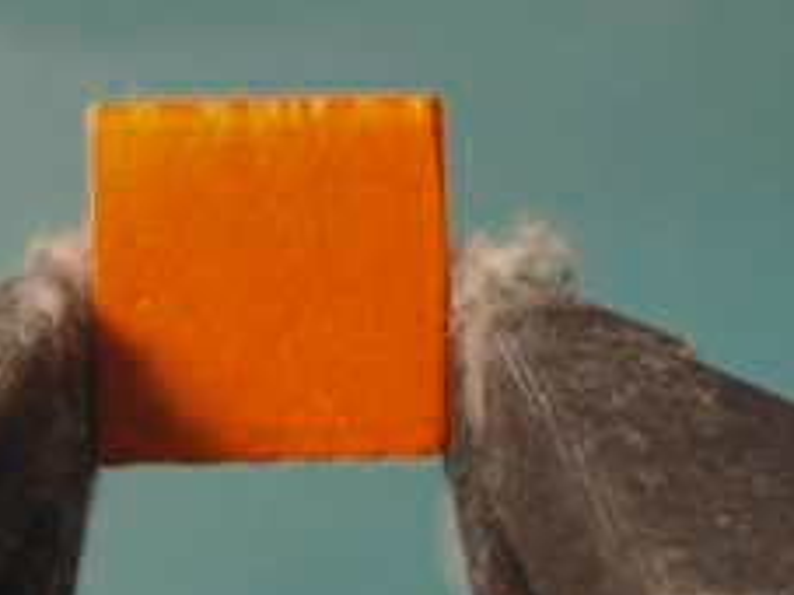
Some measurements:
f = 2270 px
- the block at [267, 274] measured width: 1.0in
